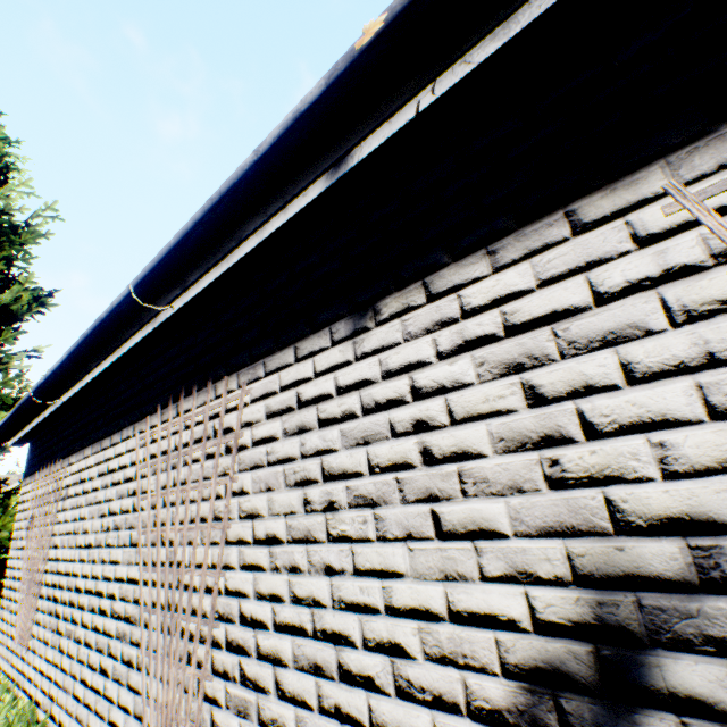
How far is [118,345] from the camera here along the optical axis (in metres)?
2.91

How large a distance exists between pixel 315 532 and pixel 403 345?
2.86 ft

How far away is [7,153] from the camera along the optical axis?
10.6 meters

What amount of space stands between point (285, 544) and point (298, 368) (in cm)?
81

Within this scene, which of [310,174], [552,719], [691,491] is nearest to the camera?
[691,491]

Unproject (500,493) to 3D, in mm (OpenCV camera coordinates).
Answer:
(413, 392, 1097)

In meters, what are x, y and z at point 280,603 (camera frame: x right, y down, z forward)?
(-0.37, 1.05, 1.60)

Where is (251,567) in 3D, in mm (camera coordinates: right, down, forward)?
(-542, 987, 1760)

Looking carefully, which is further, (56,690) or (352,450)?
(56,690)

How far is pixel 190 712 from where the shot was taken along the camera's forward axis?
5.98ft

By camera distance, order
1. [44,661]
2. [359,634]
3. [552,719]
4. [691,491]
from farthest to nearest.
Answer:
[44,661]
[359,634]
[552,719]
[691,491]

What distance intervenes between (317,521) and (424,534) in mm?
519

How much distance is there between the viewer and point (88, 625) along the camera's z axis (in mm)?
2885

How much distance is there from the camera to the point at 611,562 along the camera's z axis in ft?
2.96

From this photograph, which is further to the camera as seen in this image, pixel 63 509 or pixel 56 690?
pixel 63 509

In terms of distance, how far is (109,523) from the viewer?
2984 millimetres

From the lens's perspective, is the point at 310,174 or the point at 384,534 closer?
the point at 384,534

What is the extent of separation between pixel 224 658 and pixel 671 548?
1950 millimetres

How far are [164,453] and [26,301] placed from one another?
34.0 ft

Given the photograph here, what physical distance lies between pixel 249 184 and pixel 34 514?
5.41 meters

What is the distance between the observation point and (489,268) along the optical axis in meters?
1.25

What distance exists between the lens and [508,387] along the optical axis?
114 centimetres

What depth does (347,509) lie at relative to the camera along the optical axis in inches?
57.3
